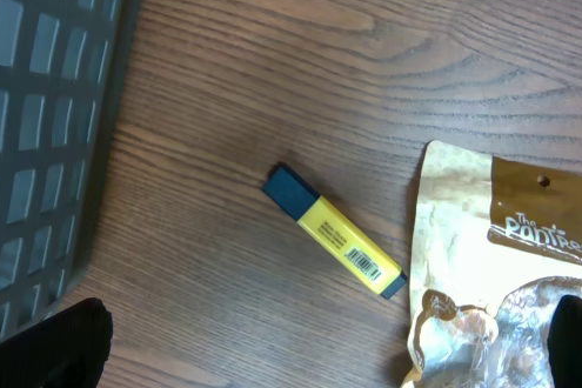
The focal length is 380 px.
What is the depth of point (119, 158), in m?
0.276
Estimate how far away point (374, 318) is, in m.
0.276
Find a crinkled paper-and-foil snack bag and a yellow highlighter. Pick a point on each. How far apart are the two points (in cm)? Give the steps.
Crinkled paper-and-foil snack bag: at (535, 234), depth ≈ 22.4 cm
Yellow highlighter: at (296, 198), depth ≈ 25.1 cm
Gap across the image ≈ 14.4 cm
Depth gap = 25.1 − 22.4 = 2.7 cm
Total distance = √(gap across the image² + depth gap²) = √(14.4² + 2.7²) = 14.7 cm
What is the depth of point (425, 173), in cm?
24.8
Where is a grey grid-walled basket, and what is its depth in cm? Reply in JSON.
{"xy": [33, 28], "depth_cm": 15.6}
